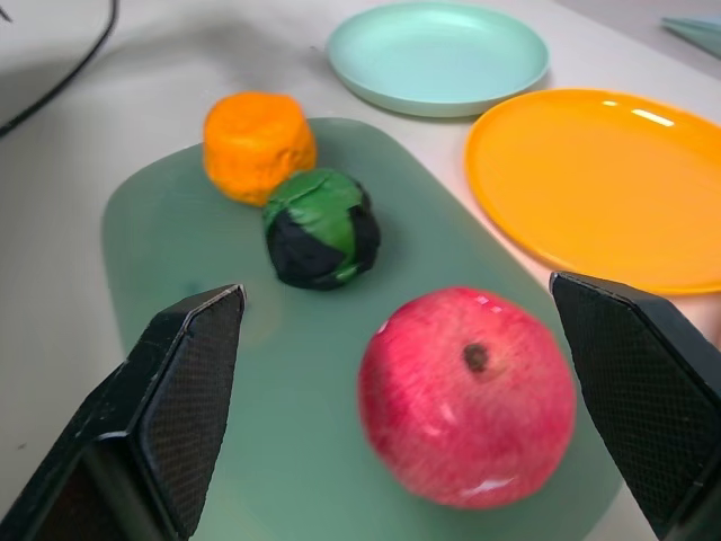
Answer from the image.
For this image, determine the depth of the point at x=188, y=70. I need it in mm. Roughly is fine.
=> Around 416 millimeters.
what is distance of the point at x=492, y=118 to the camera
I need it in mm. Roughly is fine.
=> Maybe 335 millimeters.
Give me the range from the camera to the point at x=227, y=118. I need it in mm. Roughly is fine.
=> Approximately 256 millimeters.
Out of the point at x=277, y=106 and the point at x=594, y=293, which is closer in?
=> The point at x=594, y=293 is the nearer one.
